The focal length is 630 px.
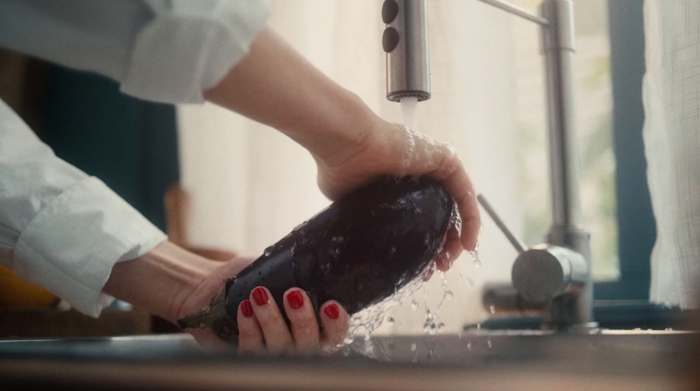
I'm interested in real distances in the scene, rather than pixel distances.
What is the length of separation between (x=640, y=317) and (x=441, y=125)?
404 mm

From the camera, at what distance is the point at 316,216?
1.81ft

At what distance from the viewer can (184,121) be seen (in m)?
1.60

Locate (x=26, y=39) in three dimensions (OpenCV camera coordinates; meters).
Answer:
(-0.17, -0.08, 0.33)

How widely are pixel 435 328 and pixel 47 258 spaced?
49cm

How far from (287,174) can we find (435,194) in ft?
2.34

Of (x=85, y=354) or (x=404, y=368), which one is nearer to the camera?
(x=404, y=368)

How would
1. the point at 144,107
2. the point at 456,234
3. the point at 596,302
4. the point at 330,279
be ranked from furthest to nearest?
the point at 144,107 > the point at 596,302 > the point at 456,234 > the point at 330,279

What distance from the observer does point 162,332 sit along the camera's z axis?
1112 mm

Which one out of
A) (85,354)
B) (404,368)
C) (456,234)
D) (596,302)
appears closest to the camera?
(404,368)

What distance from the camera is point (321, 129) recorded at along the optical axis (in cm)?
44

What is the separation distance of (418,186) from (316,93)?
6.2 inches

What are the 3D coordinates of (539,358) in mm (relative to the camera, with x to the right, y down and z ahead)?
(75, 65, 251)

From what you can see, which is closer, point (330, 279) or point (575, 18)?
point (330, 279)

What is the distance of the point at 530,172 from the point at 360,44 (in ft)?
1.25

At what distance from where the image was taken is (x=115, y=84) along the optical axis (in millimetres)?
1867

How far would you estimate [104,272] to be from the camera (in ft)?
2.20

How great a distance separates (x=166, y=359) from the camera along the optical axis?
258 millimetres

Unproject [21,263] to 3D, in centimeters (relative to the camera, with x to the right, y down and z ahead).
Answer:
(-35, 7, 68)

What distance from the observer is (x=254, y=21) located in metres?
0.32

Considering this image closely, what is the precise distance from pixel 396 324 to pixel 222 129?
704 millimetres

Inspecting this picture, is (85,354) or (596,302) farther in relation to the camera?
(596,302)

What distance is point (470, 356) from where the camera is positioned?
467 mm
